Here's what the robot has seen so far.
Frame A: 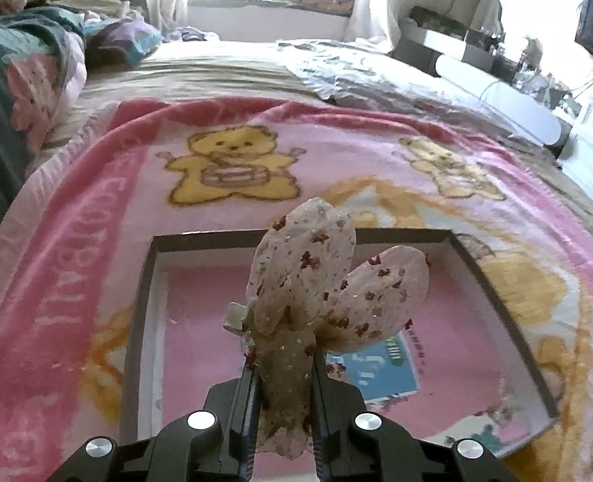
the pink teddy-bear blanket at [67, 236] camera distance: 298 millimeters
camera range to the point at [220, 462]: 59 millimeters
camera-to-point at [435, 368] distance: 242 millimeters
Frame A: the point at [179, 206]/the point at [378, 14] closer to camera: The point at [179, 206]
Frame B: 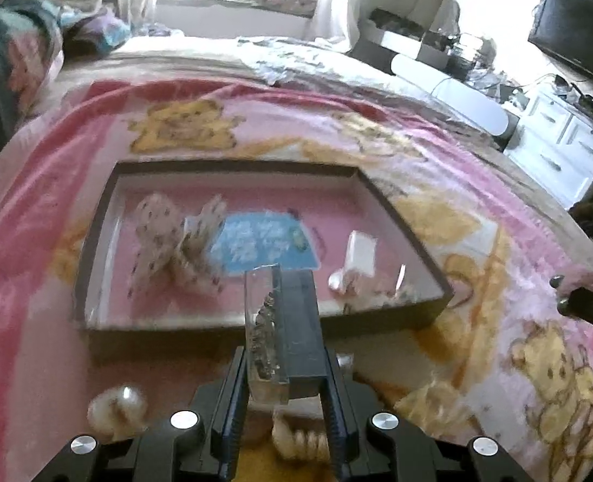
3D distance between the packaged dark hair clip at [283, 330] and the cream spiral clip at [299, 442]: 111 millimeters
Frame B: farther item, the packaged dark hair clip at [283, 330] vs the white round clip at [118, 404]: The white round clip
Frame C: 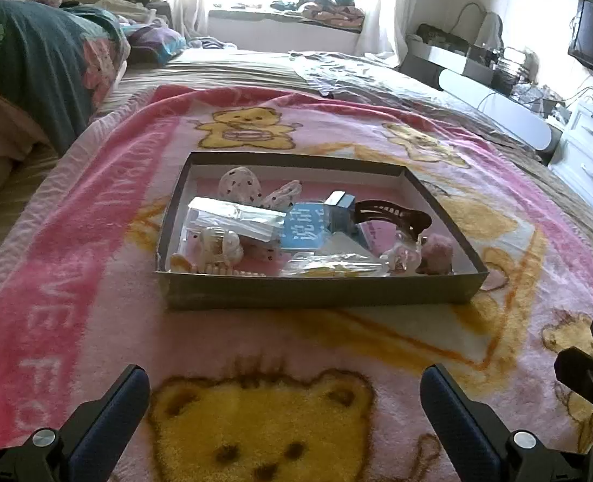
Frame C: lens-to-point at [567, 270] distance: 411 millimeters
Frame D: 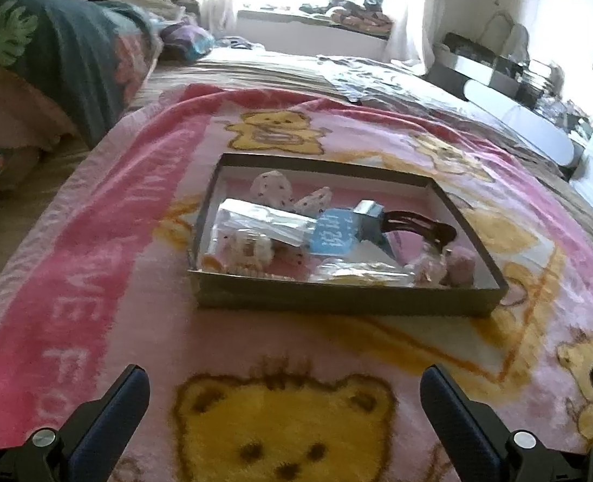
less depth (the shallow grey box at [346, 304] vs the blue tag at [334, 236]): The shallow grey box
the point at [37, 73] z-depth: 299 millimeters
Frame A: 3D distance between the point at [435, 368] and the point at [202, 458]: 233 millimeters
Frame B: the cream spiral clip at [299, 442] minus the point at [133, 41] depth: -1038 millimeters
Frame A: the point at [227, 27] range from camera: 2212 millimeters
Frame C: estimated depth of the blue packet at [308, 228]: 360 millimeters
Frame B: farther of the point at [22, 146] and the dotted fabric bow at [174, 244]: The point at [22, 146]
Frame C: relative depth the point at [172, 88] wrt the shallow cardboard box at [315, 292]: 400 millimeters
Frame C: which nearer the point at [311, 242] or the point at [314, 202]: The point at [311, 242]
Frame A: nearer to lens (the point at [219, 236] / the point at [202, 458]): The point at [202, 458]
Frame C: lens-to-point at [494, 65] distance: 1987 millimeters
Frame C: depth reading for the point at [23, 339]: 196 millimeters
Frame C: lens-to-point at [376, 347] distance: 248 millimeters
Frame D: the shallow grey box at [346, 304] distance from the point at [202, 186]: 250 millimeters
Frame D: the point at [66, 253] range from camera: 287 millimeters
